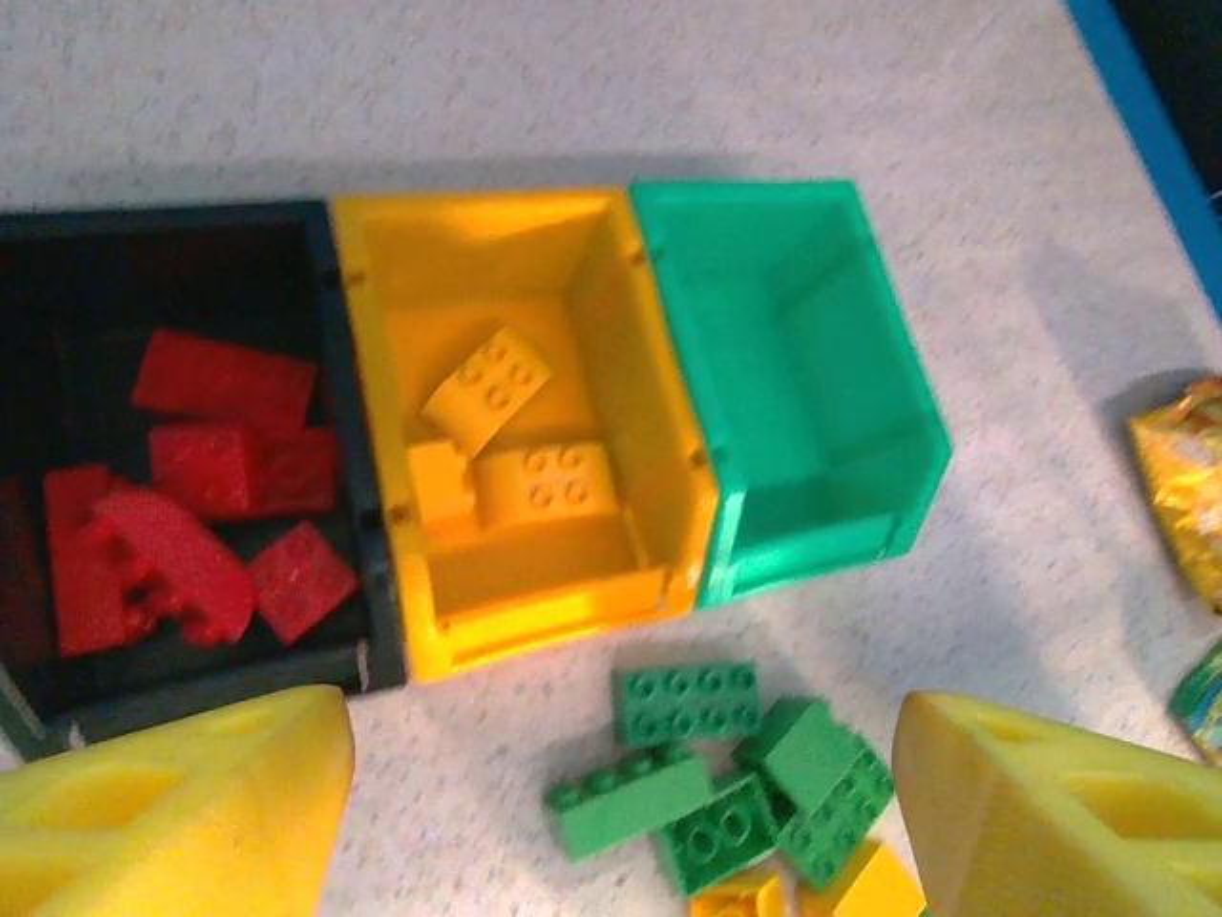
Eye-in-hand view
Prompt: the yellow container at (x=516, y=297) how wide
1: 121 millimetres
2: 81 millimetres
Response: 1

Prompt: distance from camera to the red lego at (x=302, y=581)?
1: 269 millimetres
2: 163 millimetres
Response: 1

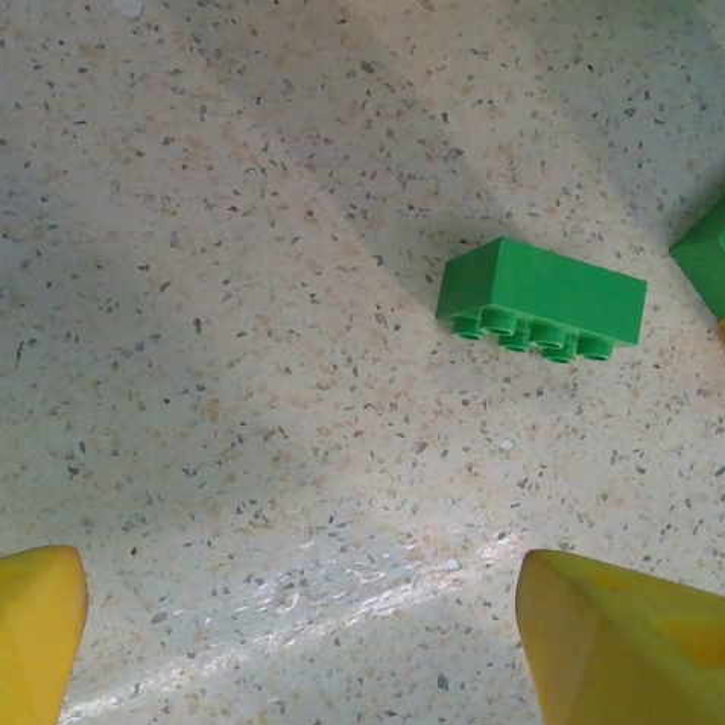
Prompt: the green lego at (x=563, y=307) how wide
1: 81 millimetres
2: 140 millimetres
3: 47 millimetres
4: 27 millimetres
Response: 4

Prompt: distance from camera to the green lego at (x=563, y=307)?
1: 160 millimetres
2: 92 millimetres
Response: 1

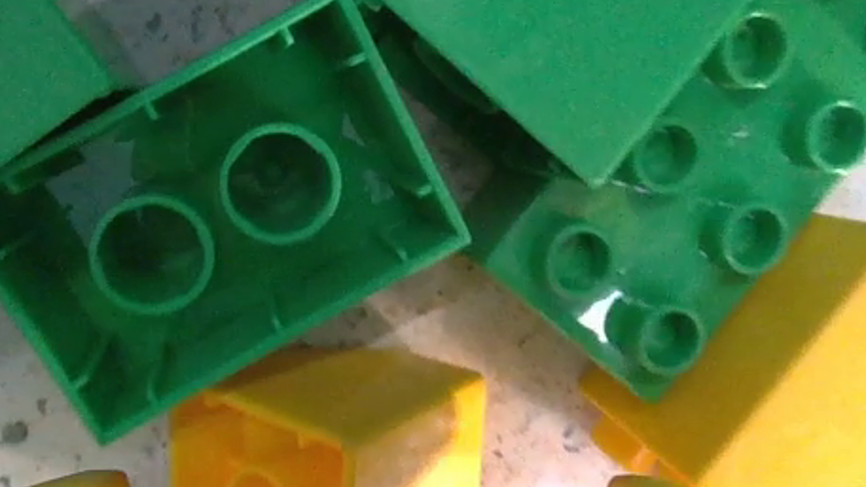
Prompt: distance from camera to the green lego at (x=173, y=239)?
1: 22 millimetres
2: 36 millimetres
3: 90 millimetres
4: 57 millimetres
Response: 3

